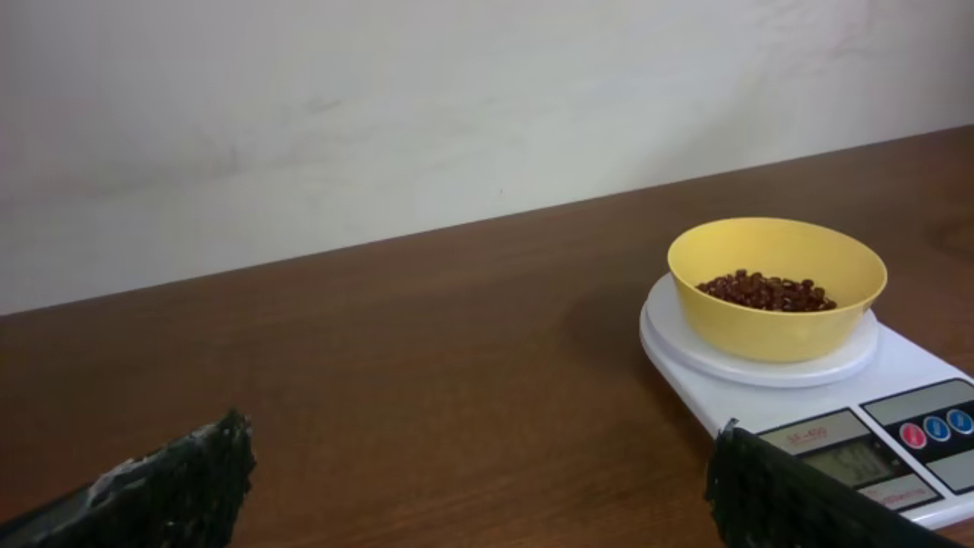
Question: What's the distance from my viewpoint to the scale at (913, 399)?
Answer: 277 millimetres

Question: How far apart sideways are the gripper tips and the scale at (913, 399), and in what direction?
Answer: Right: 242 millimetres

Question: tool tip to the bowl at (761, 328), distance please
Answer: 234 millimetres

